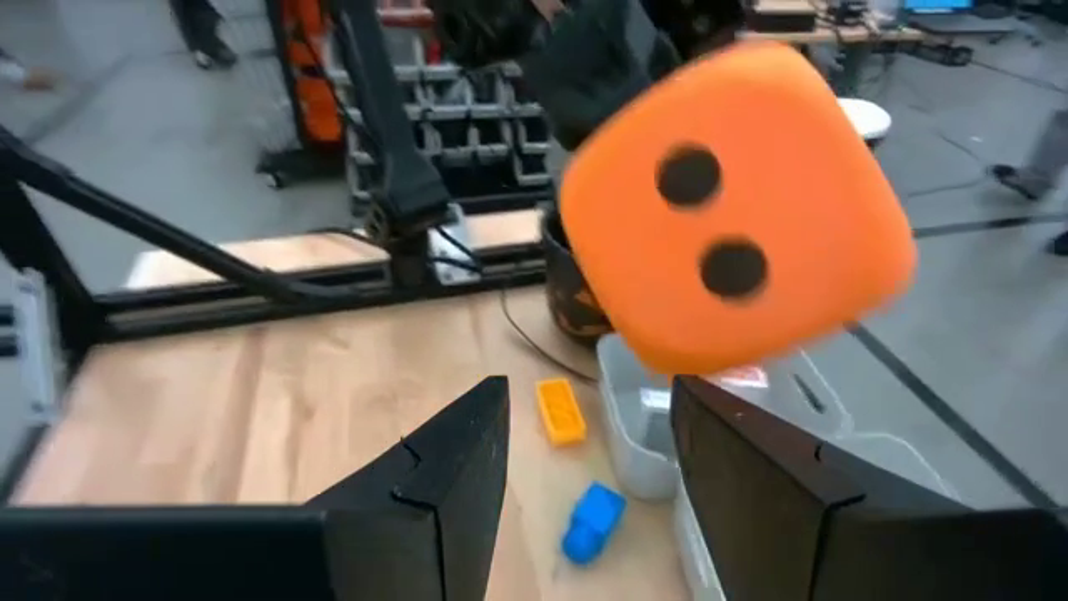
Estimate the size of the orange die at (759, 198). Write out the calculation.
Physical size ≈ 7.9 cm
Edge pixels: (591, 287), (863, 143)
Size in the image = √((863 − 591)² + (287 − 143)²) = 308 px
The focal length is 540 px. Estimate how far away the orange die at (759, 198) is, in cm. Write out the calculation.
Distance = focal length × physical size / size in the image = 540 × 7.9 / 308 = 13.9 cm
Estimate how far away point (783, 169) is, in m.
0.136
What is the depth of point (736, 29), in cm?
27.5
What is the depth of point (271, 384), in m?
0.560
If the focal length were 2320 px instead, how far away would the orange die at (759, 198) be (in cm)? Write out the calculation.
Distance = focal length × physical size / size in the image = 2320 × 7.9 / 308 = 59.5 cm
